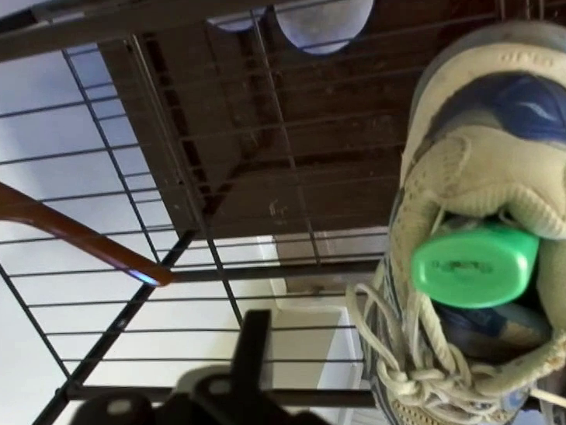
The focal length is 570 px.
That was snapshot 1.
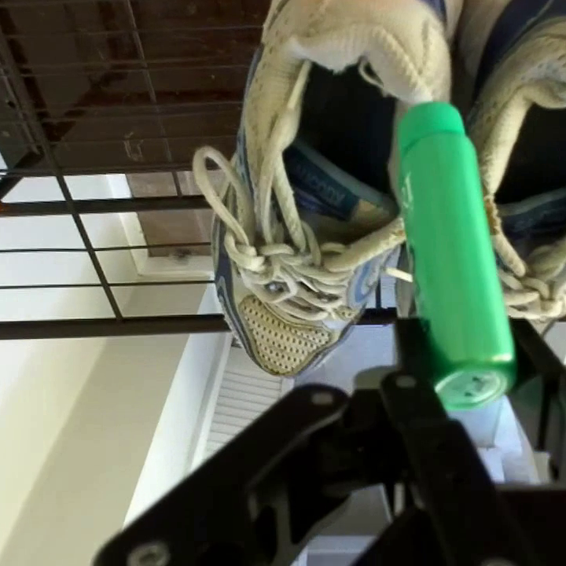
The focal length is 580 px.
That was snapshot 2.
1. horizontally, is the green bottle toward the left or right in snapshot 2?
right
